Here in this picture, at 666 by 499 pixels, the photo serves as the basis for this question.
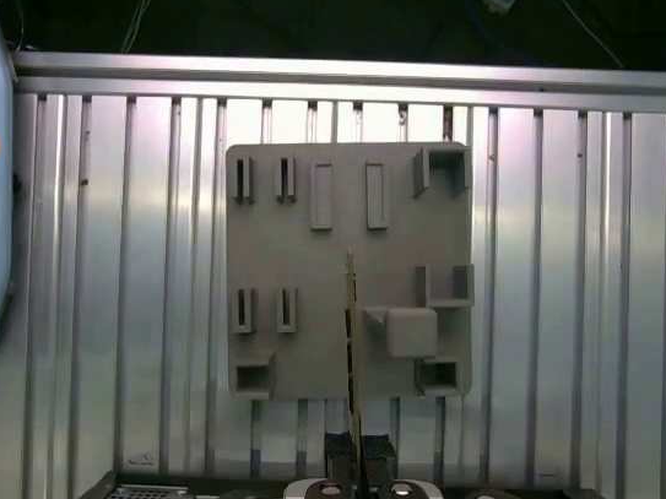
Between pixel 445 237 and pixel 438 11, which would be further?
pixel 438 11

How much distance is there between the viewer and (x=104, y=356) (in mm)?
415

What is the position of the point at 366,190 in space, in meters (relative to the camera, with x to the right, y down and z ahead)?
(0.028, -0.050, 0.418)

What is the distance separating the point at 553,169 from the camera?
431mm

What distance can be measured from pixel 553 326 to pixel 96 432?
0.410 meters

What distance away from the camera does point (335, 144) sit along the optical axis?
421 millimetres

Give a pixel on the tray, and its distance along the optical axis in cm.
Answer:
[304, 251], 41.5 cm

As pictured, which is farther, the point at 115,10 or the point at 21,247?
the point at 115,10

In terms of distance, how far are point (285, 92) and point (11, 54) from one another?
24.4cm

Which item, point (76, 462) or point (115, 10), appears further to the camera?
point (115, 10)

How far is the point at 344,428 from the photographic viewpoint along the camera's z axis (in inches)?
16.11

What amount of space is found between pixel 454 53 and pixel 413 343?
1204 millimetres

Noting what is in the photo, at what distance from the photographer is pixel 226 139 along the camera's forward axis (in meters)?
0.430

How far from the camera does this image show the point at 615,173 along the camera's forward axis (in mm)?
431

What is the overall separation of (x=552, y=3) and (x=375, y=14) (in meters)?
0.472

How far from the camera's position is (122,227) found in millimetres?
423

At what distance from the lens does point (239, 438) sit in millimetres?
412

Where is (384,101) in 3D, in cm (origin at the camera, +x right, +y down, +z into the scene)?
(4.5, -13.1, 43.4)
